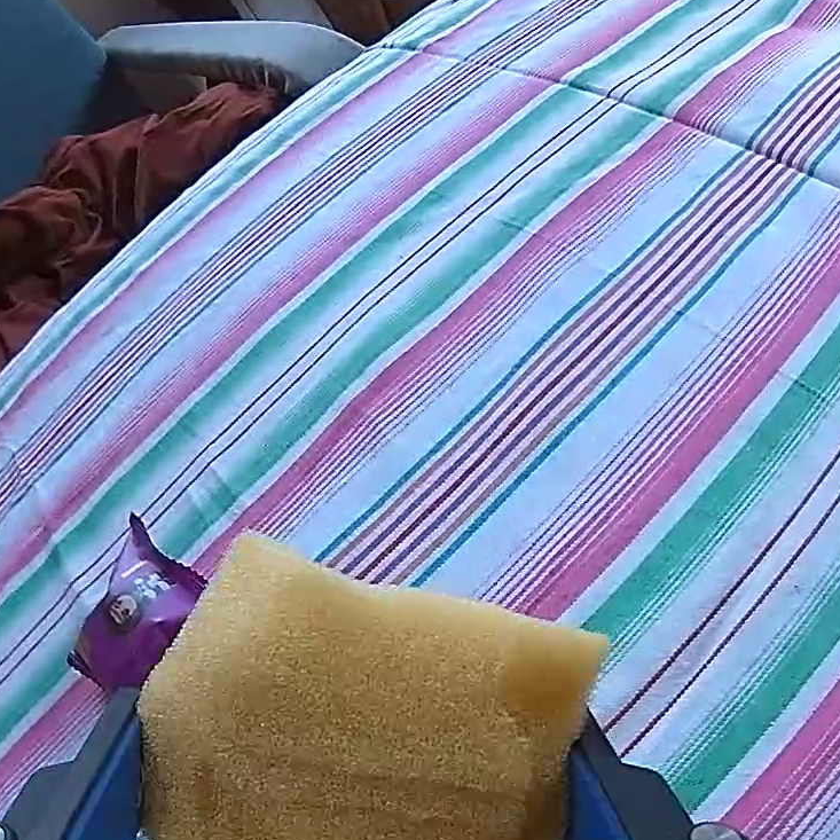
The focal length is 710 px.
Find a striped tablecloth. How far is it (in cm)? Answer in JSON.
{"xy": [648, 261], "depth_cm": 22.7}
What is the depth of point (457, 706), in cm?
9.3
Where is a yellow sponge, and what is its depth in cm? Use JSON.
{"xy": [361, 743], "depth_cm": 9.5}
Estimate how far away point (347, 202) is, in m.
0.316
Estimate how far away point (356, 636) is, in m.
0.097
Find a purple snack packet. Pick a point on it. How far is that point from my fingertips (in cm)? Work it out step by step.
Where the fingertips would meet: at (350, 704), depth ~ 12.9 cm
Purple snack packet: at (138, 611), depth ~ 21.3 cm
Forward = object depth - fingertip depth = 21.3 - 12.9 = 8.4 cm
Right of the fingertips ~ -6.6 cm
Down from the fingertips ~ -0.5 cm
Total distance = sqrt(forward**2 + right**2 + down**2) = sqrt(8.4**2 + (-6.6)**2 + (-0.5)**2) = 10.7 cm
